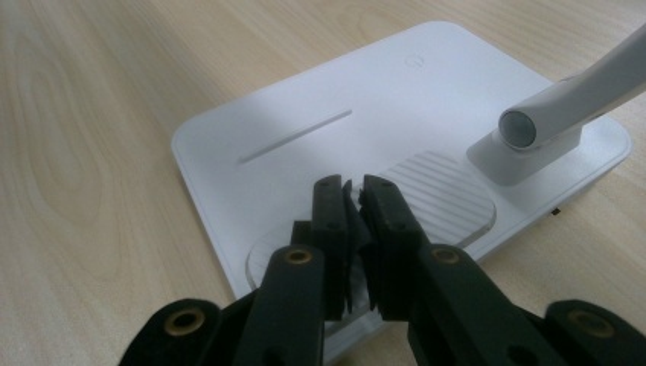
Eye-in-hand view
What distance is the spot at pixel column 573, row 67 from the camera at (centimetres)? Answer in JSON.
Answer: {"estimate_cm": 19.1}
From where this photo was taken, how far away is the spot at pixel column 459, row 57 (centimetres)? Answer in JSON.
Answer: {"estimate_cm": 17.9}
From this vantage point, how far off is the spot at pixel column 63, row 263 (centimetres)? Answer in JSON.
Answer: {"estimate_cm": 13.4}
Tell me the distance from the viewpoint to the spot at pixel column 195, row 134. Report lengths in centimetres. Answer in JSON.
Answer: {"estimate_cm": 15.6}
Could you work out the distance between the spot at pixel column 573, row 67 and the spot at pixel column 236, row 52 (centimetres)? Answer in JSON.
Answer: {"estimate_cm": 20.0}
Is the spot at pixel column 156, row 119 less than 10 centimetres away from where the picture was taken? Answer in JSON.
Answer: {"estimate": false}
